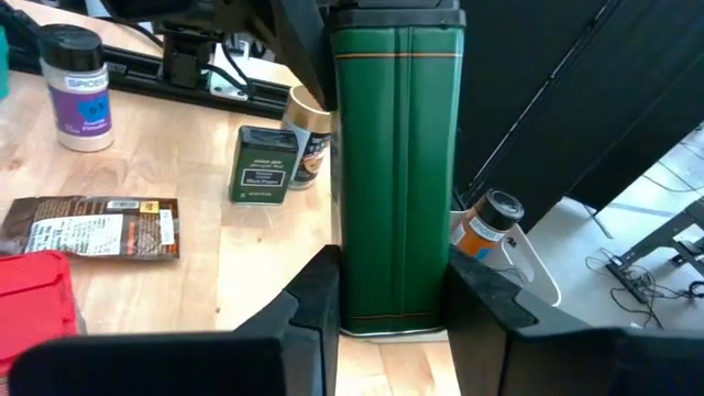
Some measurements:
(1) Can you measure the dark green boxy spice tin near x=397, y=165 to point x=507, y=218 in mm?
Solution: 308
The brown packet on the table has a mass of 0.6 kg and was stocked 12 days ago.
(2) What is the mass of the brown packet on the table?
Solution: The brown packet has a mass of 0.6 kg.
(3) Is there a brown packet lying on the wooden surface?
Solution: Yes, there is.
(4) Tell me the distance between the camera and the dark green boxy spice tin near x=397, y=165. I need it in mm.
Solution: 83
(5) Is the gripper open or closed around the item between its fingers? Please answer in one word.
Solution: Closed
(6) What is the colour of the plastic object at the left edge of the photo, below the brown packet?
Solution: Red
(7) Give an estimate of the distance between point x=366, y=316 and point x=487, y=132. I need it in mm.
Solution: 1426
